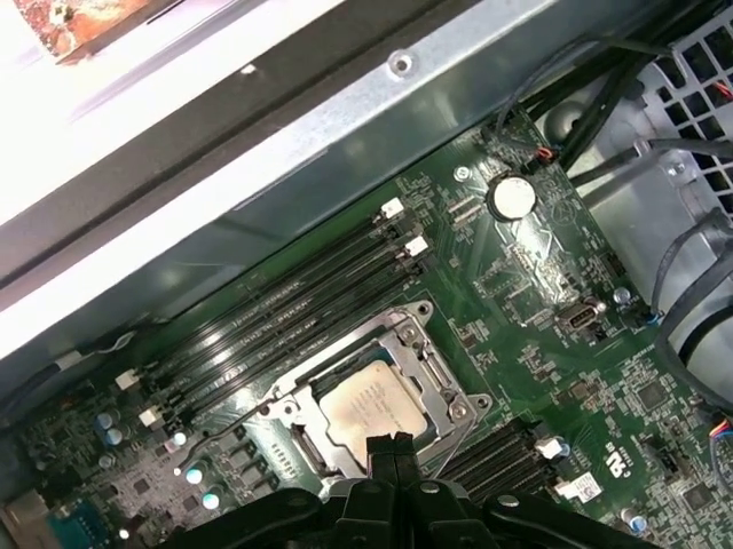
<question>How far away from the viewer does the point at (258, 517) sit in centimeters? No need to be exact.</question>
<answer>Approximately 10 centimeters</answer>
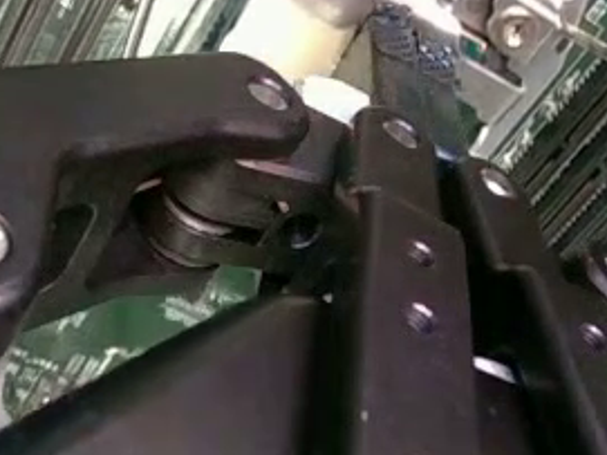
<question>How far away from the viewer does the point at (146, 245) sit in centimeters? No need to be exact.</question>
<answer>Approximately 11 centimeters</answer>
